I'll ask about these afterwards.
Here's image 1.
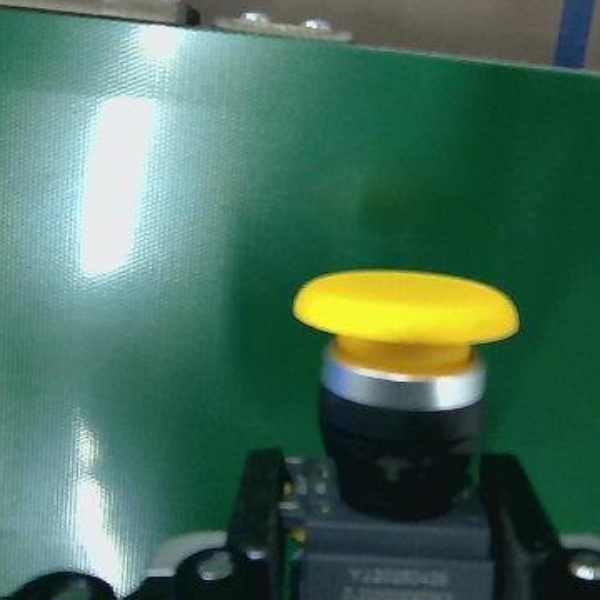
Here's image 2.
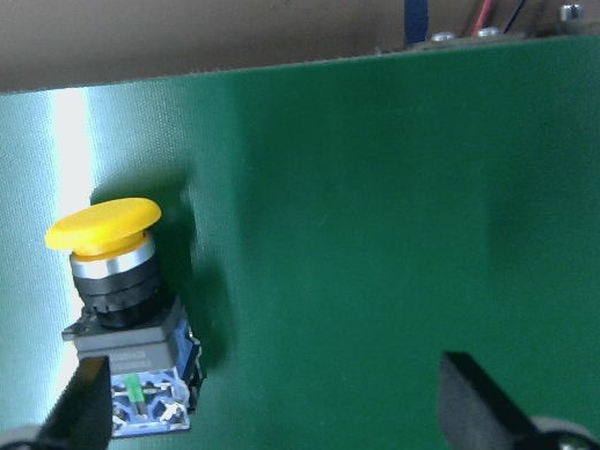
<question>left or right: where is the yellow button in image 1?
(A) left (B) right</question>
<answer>(B) right</answer>
